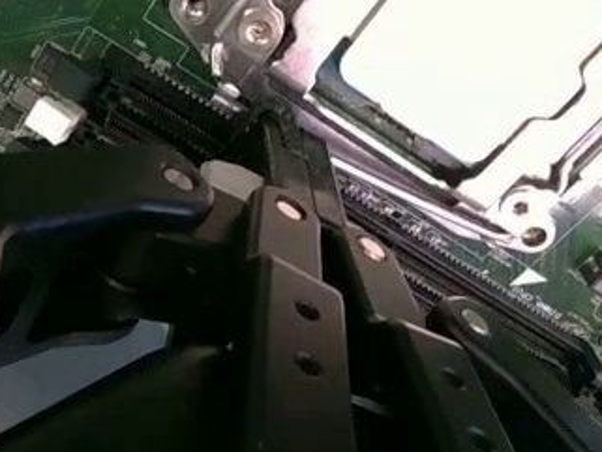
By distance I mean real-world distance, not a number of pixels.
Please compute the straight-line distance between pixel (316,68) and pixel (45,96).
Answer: ~53 millimeters
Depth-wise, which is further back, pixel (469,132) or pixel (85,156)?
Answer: pixel (469,132)
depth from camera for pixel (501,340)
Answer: ~122 millimeters
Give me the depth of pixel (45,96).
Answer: ~137 millimeters
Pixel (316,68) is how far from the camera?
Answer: ~147 millimeters
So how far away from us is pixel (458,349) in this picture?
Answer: ~105 millimeters
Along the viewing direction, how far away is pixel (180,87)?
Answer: ~155 millimeters
